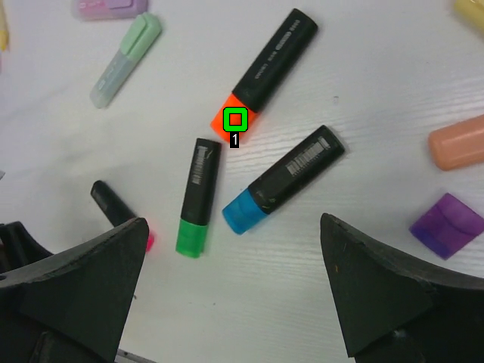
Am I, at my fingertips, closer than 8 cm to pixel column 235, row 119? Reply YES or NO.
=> NO
